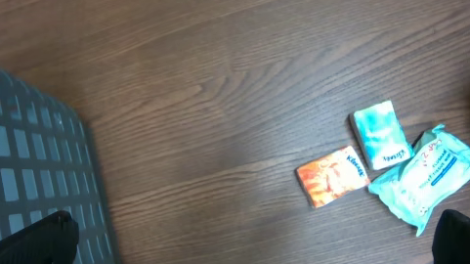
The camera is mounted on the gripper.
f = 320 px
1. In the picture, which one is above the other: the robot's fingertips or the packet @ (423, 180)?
the packet @ (423, 180)
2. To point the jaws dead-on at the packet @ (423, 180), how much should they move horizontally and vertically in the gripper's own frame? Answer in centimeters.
20.7 right, then 15.5 down
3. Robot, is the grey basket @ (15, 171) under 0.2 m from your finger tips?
no
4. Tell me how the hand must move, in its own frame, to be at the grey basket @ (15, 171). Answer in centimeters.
18.4 left, then 7.8 down, then 13.6 forward
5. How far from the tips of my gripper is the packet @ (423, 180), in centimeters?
34.4
